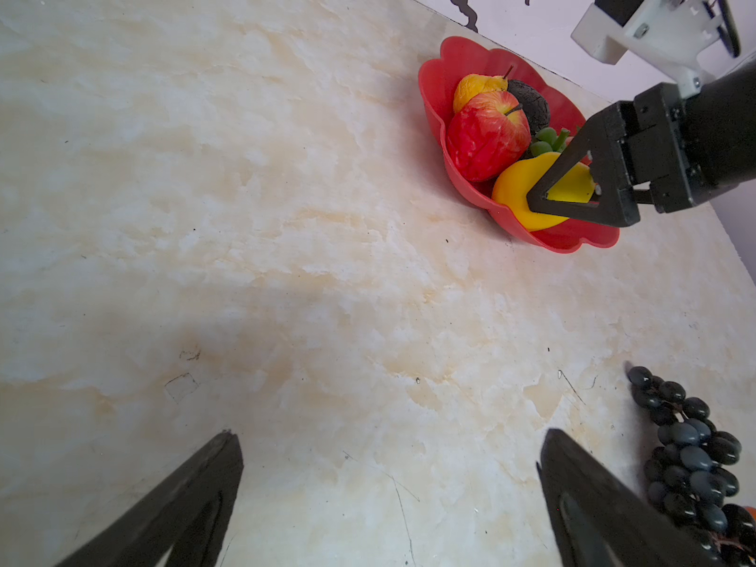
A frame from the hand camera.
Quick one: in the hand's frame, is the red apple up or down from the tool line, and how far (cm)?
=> up: 5.9
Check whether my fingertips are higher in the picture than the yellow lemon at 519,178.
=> no
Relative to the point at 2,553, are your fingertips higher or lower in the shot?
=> higher
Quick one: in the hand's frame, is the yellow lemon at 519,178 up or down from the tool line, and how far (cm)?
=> up: 3.3
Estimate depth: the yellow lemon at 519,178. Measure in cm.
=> 27.0
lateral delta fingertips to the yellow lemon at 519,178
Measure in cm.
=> right: 11.4
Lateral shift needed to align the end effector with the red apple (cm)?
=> right: 8.9
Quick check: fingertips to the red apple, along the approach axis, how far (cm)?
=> 23.5
